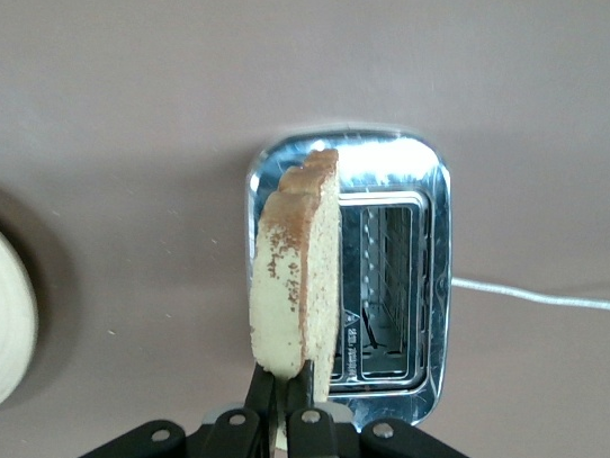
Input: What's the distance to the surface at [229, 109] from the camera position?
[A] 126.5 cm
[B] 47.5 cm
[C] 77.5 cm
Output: B
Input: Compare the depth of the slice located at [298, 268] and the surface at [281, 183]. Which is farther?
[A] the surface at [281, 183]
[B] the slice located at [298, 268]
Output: A
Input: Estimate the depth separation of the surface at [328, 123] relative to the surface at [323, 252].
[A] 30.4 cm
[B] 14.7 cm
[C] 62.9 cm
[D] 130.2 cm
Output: A
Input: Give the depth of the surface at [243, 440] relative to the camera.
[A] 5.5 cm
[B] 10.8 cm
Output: B
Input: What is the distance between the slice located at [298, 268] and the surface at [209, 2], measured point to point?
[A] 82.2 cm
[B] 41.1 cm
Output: B
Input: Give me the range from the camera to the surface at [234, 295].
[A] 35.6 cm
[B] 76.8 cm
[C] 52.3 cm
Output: C
